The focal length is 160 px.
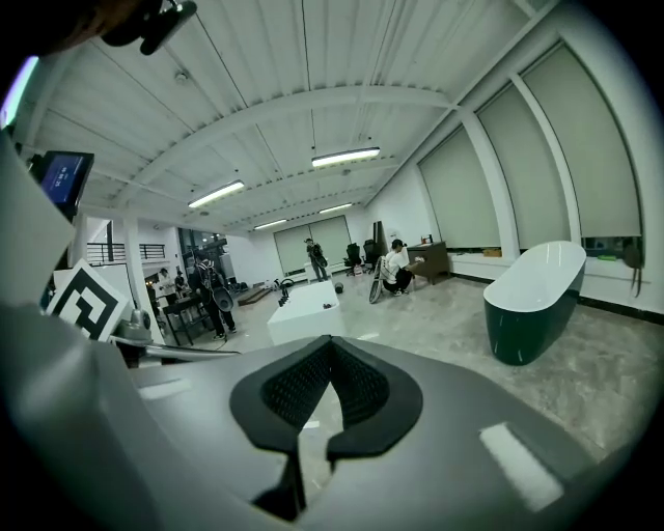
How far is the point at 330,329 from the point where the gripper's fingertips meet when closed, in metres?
1.46

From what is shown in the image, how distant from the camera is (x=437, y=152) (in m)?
2.33

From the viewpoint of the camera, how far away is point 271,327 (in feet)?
4.57

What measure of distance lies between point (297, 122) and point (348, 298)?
3.25m

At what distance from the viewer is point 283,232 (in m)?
4.61

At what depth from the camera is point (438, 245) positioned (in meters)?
2.61

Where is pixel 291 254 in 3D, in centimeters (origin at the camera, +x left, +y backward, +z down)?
(126.5, -465.2, -15.5)

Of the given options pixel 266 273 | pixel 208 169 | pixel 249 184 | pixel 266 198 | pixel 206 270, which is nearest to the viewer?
pixel 208 169

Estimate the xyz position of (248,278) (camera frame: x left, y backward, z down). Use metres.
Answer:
(2.683, -4.624, 0.598)

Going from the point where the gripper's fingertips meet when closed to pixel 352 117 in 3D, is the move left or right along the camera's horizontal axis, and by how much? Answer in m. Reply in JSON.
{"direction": "right", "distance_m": 0.281}

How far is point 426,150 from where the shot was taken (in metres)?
2.47

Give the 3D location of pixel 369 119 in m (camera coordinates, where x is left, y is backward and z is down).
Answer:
(-0.557, -1.862, -2.107)

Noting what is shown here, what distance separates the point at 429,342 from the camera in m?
1.28

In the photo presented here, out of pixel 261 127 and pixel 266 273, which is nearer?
pixel 261 127

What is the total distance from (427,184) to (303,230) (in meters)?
3.50

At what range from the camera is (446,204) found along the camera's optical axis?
2591mm

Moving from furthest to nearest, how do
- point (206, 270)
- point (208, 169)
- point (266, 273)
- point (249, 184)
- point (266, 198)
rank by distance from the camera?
point (266, 273) > point (266, 198) > point (249, 184) > point (206, 270) > point (208, 169)

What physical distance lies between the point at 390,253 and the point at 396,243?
219 millimetres

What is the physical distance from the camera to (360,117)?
1.80 meters

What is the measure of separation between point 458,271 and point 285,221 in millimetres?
4558

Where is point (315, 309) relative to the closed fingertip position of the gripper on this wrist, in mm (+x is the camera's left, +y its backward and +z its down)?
(159, -1387, 438)

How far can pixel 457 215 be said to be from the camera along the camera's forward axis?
241.8 cm

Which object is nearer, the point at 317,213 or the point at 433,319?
the point at 433,319

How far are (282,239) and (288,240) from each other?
7.84 inches

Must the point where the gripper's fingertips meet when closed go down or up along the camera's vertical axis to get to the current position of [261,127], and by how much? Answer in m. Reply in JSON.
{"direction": "up", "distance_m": 1.760}

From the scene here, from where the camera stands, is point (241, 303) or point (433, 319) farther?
point (241, 303)

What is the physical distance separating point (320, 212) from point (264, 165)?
2.35 m
